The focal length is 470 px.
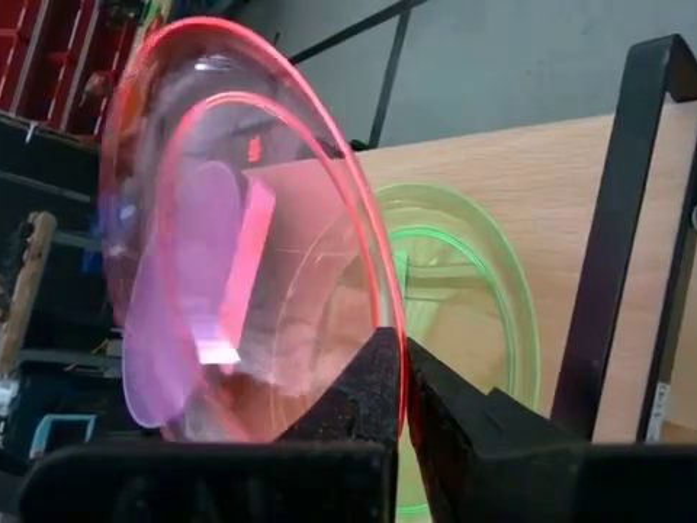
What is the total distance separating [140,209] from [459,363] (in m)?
0.139

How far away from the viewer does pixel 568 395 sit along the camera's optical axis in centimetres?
11.4

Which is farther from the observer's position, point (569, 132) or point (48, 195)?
point (48, 195)

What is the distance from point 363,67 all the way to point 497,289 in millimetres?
2178

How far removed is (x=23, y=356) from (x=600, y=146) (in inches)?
103.23

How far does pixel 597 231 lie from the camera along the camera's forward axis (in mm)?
118

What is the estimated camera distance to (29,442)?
2.126m

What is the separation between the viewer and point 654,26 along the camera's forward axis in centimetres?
116.5

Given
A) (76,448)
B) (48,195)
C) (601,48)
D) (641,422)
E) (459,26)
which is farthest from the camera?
(48,195)

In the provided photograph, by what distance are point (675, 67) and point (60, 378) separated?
262.0 cm

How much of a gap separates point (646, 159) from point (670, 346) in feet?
0.185

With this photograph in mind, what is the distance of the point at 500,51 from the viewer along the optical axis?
1.540 meters

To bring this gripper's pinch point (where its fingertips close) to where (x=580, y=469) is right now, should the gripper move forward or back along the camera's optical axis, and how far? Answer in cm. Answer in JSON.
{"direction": "back", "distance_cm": 7.3}

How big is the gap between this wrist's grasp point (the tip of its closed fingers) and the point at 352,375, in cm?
3.2

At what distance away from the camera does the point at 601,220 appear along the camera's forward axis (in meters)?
0.118

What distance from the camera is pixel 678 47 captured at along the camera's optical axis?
0.117 m

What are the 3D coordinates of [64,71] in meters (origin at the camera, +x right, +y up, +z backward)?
(-2.147, 1.432, -3.531)

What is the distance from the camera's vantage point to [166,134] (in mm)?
174

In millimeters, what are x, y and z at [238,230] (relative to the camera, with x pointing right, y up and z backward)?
(-37, 11, -160)

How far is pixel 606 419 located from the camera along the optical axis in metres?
0.135

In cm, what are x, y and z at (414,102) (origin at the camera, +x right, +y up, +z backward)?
(25.5, 61.5, -182.3)

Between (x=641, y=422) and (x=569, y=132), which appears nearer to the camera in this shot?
(x=641, y=422)

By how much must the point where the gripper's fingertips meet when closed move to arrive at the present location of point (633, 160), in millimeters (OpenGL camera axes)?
(60, 44, -7)

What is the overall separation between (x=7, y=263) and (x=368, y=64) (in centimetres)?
204.7

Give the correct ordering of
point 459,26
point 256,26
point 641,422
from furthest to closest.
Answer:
point 256,26 → point 459,26 → point 641,422

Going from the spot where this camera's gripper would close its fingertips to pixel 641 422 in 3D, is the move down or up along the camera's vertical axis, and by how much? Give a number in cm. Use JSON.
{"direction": "down", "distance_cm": 2.5}

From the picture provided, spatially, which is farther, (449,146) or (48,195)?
(48,195)
